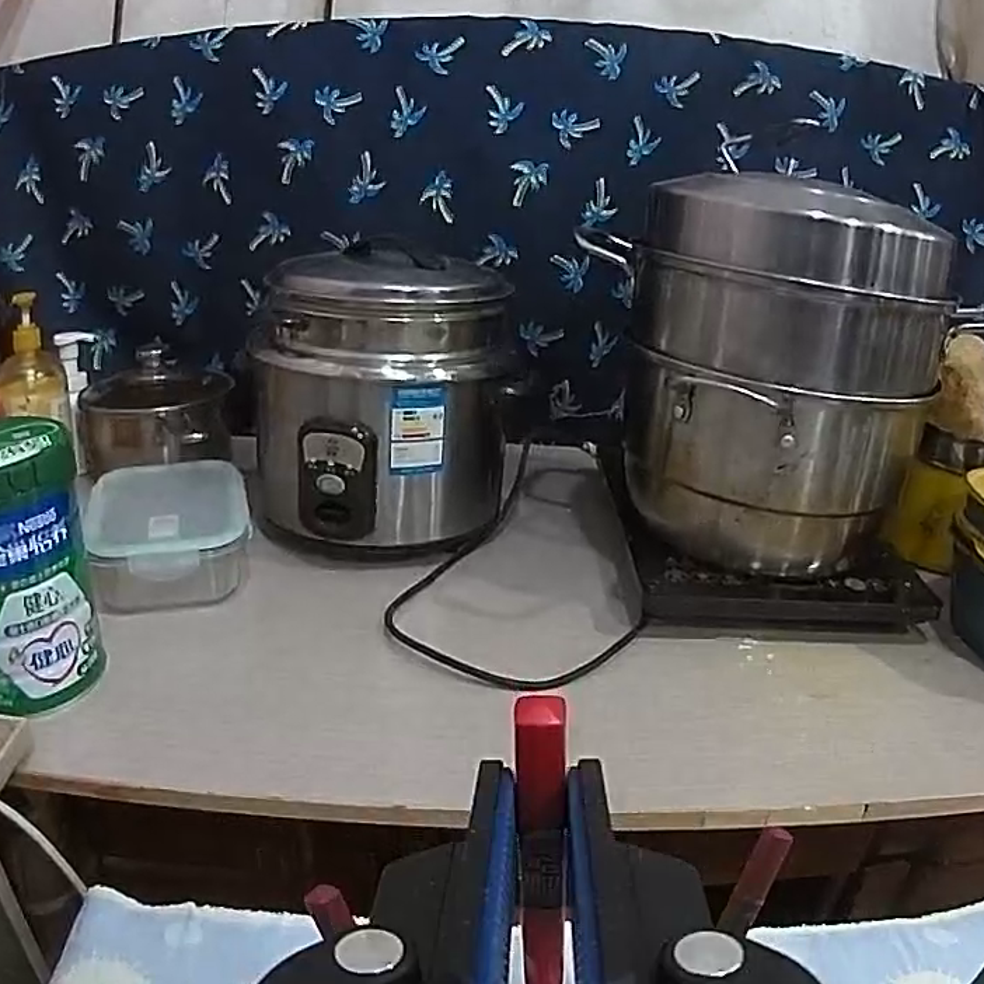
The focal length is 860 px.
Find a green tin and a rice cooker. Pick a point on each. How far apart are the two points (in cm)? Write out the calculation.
Green tin: at (4, 564), depth ≈ 48.6 cm
Rice cooker: at (384, 405), depth ≈ 71.3 cm
Gap across the image ≈ 25.5 cm
Depth gap = 71.3 - 48.6 = 22.7 cm
Straight-line distance = √(gap across the image² + depth gap²) = √(25.5² + 22.7²) = 34.1 cm
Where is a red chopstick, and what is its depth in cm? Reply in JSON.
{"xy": [537, 759], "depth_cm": 12.1}
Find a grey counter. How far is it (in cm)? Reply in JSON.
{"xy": [677, 729], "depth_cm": 60.5}
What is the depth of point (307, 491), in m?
0.740
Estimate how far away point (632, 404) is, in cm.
75.7
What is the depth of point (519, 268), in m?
0.956
